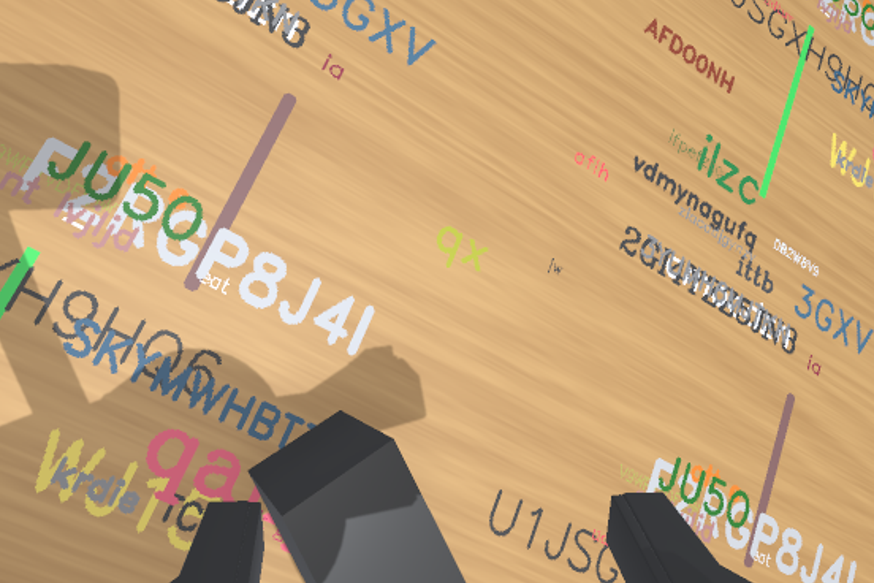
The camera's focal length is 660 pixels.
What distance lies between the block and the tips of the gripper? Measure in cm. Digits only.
6.1
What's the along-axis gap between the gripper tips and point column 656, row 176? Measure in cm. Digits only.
18.3
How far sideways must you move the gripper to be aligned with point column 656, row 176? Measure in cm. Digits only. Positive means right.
+12.6
